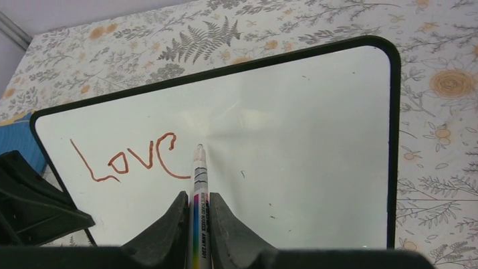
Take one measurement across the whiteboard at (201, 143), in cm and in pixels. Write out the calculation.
Actual span: about 29.8 cm
Opposite edges: (39, 143), (396, 143)
Apparent span = 396 - 39 = 357 px
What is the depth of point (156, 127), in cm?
23.8
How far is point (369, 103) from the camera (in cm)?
18.8
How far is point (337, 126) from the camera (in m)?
0.203
